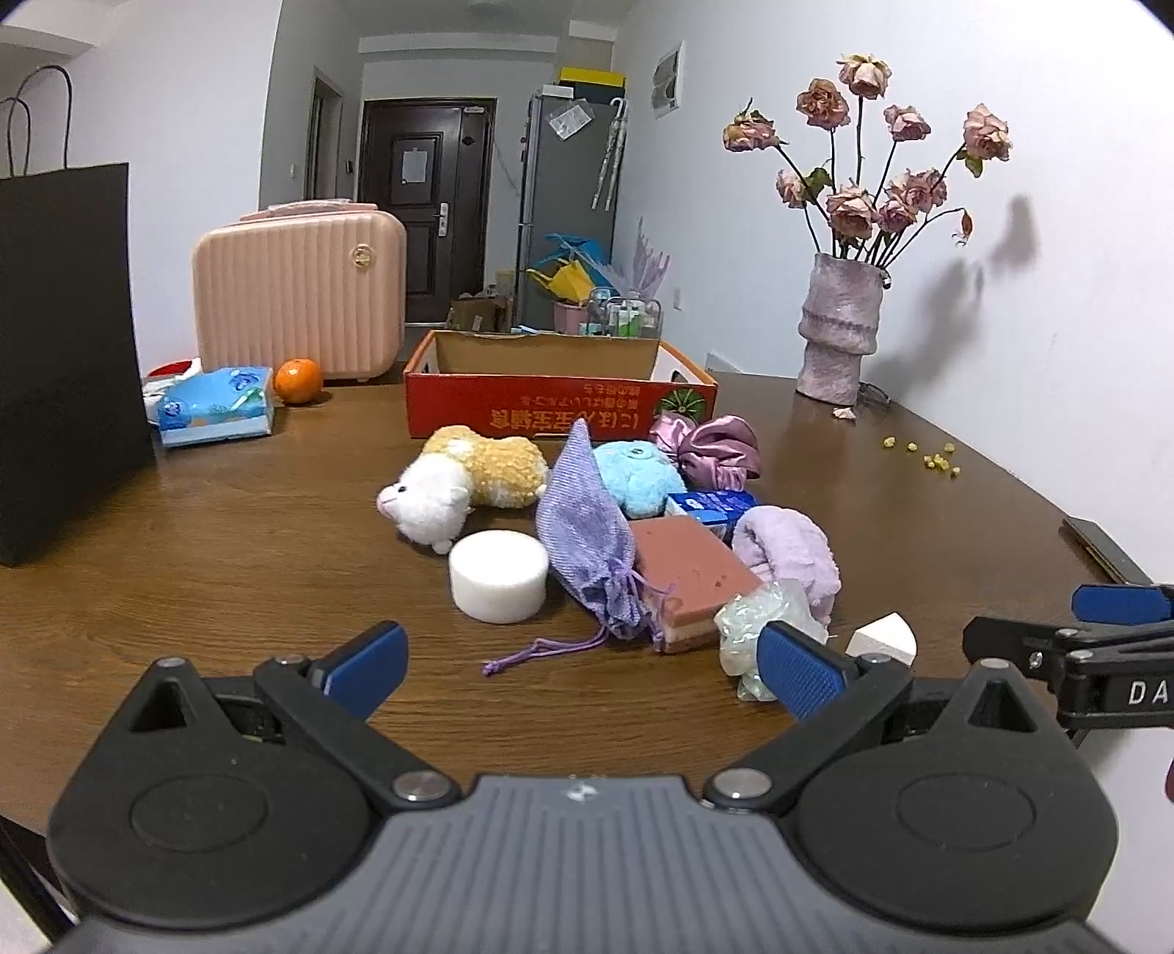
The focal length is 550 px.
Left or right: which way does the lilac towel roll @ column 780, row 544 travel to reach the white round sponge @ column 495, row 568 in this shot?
Left.
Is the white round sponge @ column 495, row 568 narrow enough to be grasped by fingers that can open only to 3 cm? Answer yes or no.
No.
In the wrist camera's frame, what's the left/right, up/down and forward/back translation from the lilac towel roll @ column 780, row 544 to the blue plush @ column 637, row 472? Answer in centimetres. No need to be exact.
Left: 8 cm, up: 5 cm and forward: 11 cm.
